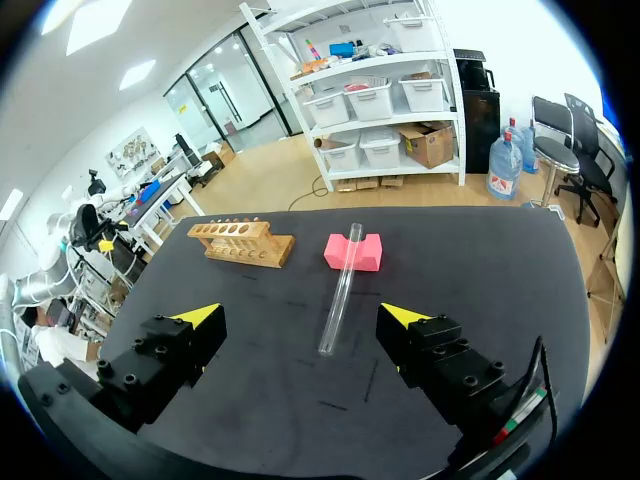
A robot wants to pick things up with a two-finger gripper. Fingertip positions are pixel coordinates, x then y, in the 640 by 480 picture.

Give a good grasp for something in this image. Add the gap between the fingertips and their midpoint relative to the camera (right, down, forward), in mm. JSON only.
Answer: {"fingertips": [[327, 264], [383, 266]], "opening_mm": 90, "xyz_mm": [72, 50, 313]}

